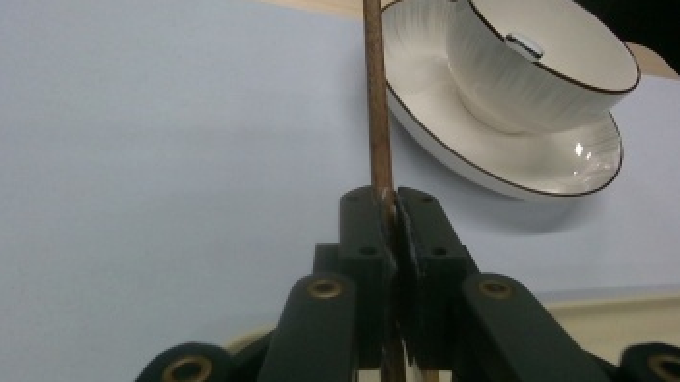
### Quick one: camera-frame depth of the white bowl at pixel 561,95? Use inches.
Roughly 8.5 in.

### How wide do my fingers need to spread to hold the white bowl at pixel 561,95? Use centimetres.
Roughly 9.9 cm.

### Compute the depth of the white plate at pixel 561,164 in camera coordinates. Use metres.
Roughly 0.268 m.

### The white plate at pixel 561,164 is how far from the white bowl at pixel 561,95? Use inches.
Roughly 2.7 in.

